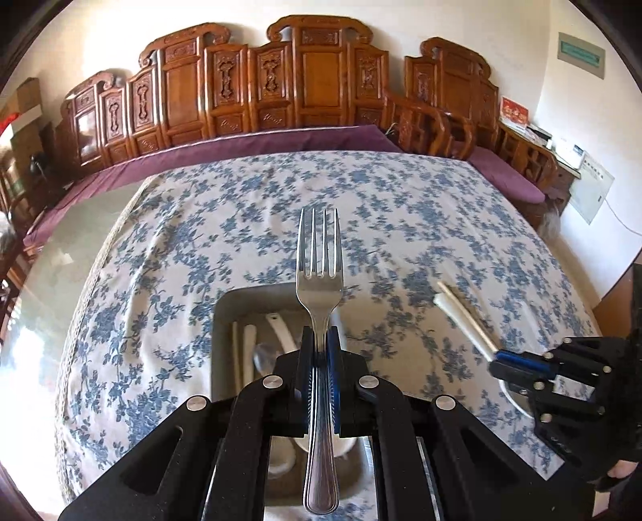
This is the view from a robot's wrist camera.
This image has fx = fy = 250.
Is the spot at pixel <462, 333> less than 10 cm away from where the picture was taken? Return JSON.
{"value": false}

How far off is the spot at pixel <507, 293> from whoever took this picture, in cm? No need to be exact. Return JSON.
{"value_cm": 32}

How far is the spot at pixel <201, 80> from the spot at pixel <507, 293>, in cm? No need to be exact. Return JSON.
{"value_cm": 143}

